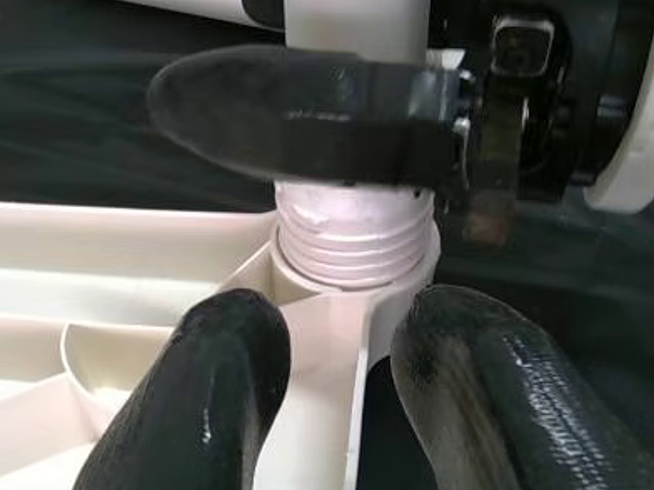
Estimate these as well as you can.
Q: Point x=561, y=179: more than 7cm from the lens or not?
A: yes
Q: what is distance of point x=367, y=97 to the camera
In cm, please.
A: 14cm
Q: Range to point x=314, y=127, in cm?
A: 14cm
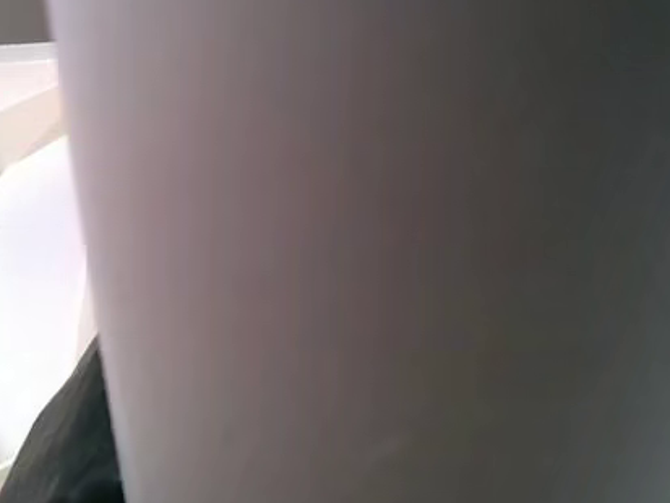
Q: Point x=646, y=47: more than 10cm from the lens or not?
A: no
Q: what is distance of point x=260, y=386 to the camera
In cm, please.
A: 5cm
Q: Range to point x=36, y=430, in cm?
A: 6cm
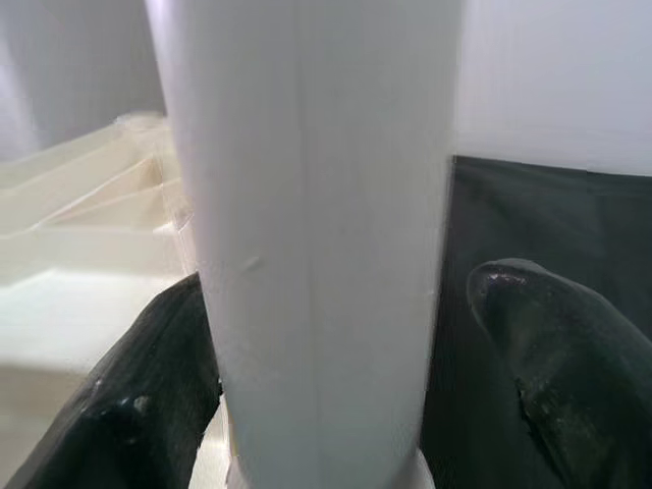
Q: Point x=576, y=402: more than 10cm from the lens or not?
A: no
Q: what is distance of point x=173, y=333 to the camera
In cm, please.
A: 7cm
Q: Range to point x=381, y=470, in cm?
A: 7cm
